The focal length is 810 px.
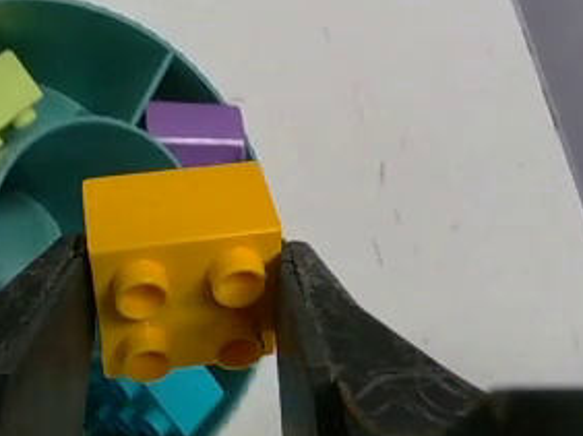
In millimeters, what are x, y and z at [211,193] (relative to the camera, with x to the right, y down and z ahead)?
(-14, -4, 141)

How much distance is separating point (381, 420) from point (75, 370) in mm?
65

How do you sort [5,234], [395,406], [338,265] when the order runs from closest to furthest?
[395,406]
[5,234]
[338,265]

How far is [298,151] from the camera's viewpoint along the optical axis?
1.338ft

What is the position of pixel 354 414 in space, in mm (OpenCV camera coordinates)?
(5, 17, 71)

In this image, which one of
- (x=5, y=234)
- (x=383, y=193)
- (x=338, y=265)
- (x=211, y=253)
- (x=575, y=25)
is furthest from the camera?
(x=575, y=25)

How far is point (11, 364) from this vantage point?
0.087 metres

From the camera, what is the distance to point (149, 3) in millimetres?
366

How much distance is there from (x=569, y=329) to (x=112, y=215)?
1.445 feet

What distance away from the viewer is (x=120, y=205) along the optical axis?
13.7cm

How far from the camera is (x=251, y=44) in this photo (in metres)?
0.400

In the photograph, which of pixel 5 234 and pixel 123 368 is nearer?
pixel 123 368

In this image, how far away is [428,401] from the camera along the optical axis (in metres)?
0.078

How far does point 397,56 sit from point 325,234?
12.2cm

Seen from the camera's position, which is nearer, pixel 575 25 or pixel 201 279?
pixel 201 279

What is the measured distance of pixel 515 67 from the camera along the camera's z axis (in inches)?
21.02

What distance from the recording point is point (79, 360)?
4.92 inches

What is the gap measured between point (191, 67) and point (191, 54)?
0.121m

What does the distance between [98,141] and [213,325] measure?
97 mm

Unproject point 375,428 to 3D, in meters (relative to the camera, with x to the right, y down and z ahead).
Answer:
(0.006, 0.016, 0.064)

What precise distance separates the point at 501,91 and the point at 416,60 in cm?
7.5

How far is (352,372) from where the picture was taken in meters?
0.087

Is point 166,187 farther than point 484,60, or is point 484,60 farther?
point 484,60
